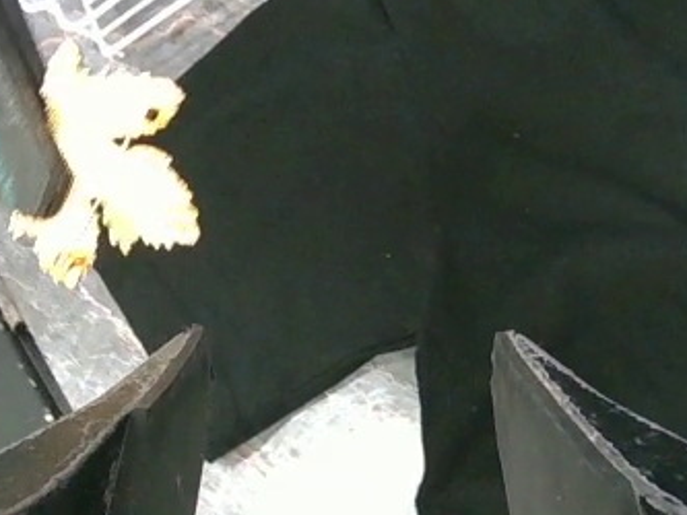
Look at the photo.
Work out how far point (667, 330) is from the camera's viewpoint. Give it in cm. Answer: Point (667, 330) sits about 30.2 centimeters away.
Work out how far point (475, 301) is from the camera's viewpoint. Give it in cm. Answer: Point (475, 301) sits about 33.1 centimeters away.
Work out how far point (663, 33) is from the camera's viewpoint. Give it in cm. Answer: Point (663, 33) sits about 34.2 centimeters away.
